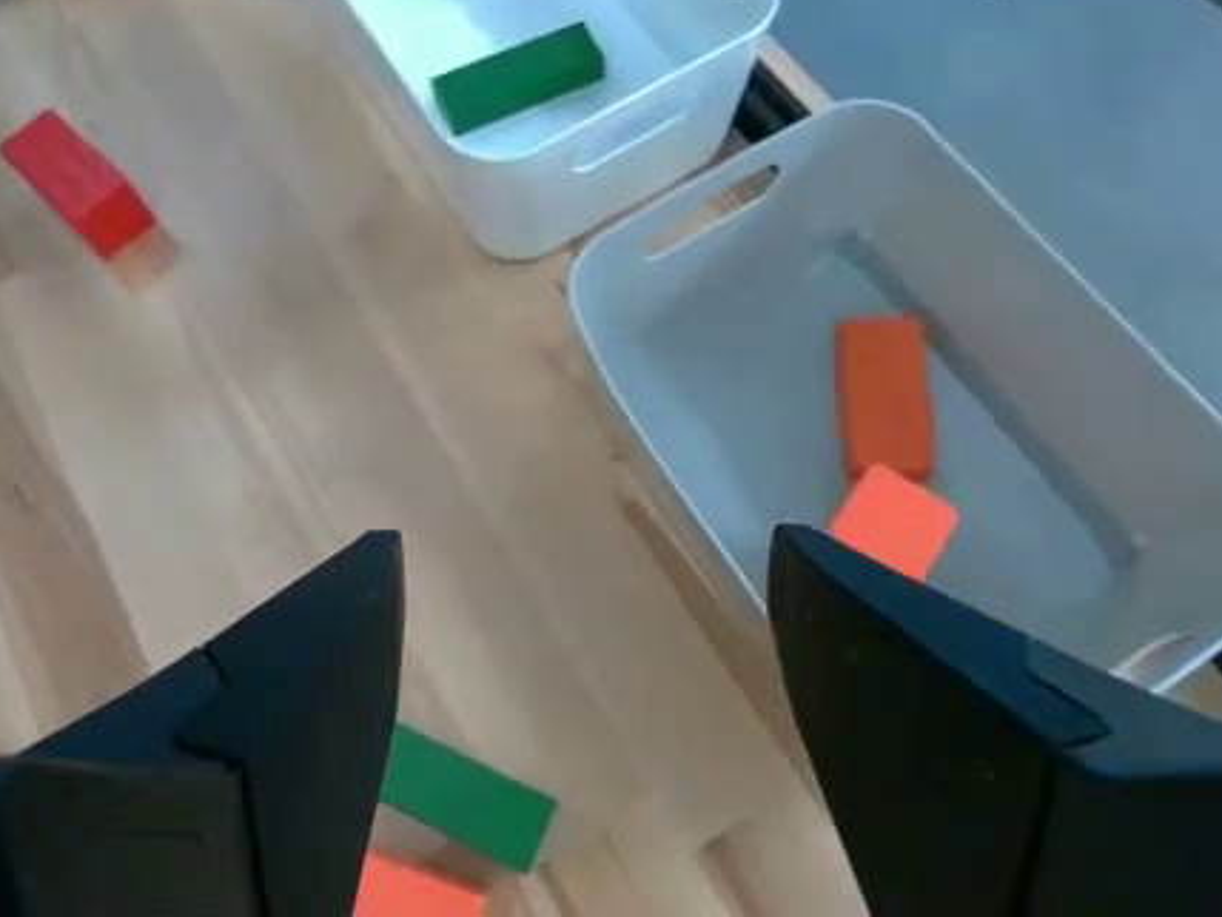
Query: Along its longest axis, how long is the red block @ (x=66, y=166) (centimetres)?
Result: Lengthwise, the red block @ (x=66, y=166) comes in at around 6.9 centimetres.
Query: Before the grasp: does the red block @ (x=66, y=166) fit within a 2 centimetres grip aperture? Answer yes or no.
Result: no
